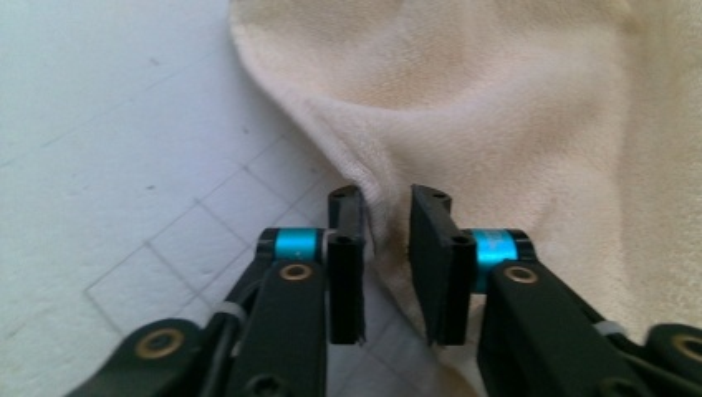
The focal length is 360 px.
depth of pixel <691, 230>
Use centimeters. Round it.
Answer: 11
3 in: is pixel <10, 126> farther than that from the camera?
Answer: Yes
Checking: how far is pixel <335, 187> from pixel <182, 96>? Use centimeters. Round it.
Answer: 7
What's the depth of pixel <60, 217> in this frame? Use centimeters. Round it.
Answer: 11
